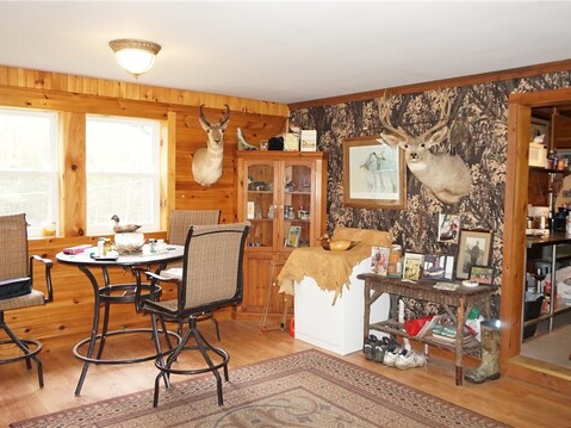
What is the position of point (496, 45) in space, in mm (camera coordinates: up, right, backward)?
(1057, 1327, -3210)

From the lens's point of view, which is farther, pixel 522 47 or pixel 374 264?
pixel 374 264

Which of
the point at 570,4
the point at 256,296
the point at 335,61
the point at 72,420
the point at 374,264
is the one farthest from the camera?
the point at 256,296

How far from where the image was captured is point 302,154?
539 centimetres

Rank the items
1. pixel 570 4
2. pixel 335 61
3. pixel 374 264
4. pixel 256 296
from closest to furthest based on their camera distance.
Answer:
1. pixel 570 4
2. pixel 335 61
3. pixel 374 264
4. pixel 256 296

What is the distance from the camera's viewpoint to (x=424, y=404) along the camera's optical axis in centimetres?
335

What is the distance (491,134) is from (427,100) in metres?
0.71

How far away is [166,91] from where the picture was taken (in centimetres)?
513

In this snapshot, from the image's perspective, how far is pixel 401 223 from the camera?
4.75 m

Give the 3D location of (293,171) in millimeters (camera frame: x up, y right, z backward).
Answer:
(452, 91, -5513)

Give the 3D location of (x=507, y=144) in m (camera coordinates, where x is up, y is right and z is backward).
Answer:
(0.53, 1.70, -3.90)

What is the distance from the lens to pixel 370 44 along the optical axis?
330 centimetres

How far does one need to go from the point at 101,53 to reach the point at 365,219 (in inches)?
108

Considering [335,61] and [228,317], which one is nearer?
[335,61]

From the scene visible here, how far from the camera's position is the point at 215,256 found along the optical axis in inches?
130

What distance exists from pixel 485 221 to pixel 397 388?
58.2 inches

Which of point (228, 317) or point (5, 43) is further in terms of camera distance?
point (228, 317)

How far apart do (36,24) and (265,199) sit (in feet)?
9.45

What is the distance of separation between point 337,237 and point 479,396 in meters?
2.12

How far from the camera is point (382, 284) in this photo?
13.9 ft

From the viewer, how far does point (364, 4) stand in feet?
8.41

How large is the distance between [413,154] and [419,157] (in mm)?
56

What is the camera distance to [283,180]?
545 centimetres
